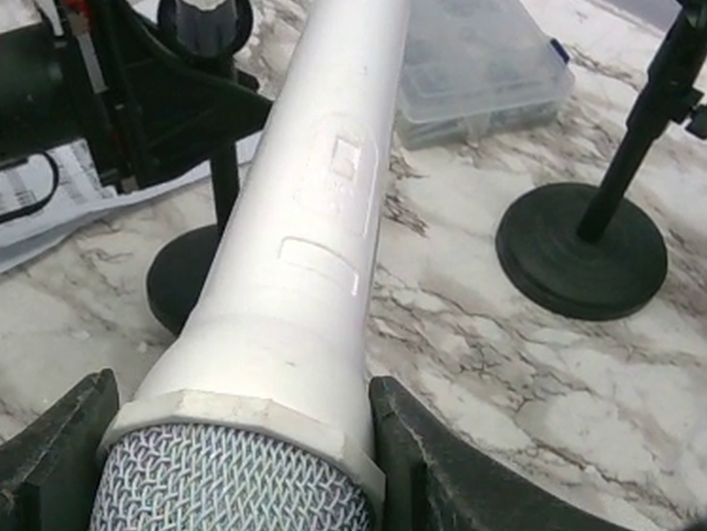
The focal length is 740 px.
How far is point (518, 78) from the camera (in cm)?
55.4
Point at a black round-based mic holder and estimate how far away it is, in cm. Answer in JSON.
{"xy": [585, 280], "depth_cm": 47.9}
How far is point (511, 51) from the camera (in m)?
0.569
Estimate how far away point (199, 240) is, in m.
0.500
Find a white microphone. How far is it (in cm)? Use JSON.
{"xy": [241, 497], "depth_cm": 10.1}
